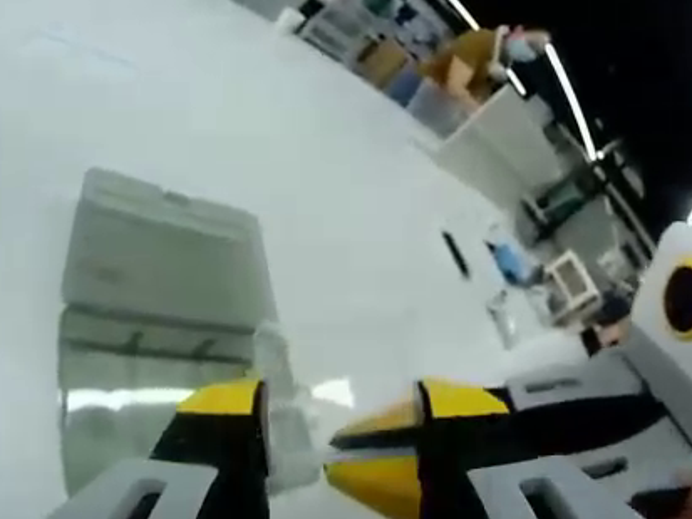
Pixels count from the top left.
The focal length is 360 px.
Guess how far the dual guide fixture @ <165, 283> is from the lens.
237 mm
What's the distance from my viewpoint to the surface at <170, 118>?
370 mm
Tell me the distance between the dual guide fixture @ <165, 283> and the surface at <444, 260>.
561 mm
Along the viewing direction, how far away is the surface at <61, 225>?
214 mm
How much farther than the surface at <516, 278> is the surface at <531, 243> from the camera?
612 mm
